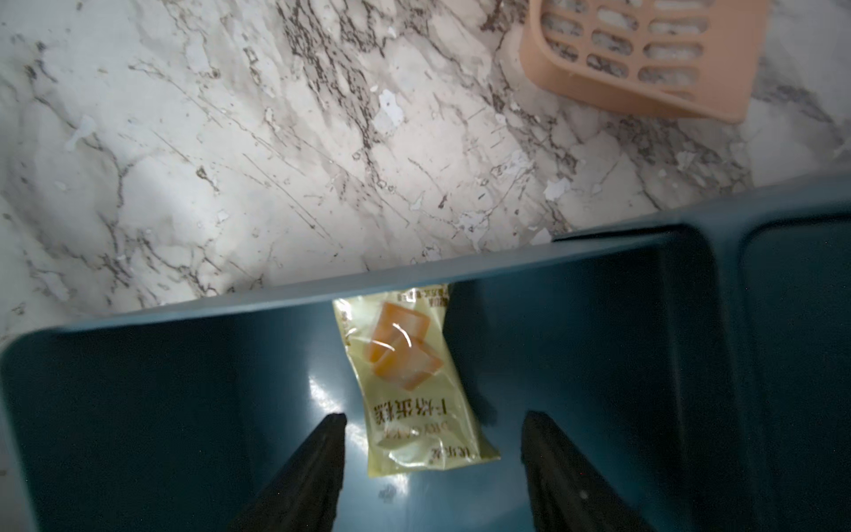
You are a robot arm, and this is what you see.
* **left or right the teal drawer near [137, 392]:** Left
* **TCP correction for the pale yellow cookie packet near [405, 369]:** Left: 1 centimetre, then up: 1 centimetre
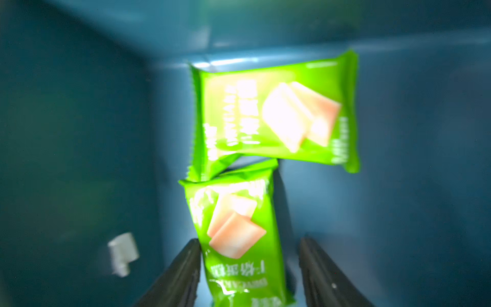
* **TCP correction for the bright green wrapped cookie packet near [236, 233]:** Left: 1 centimetre, then up: 2 centimetres
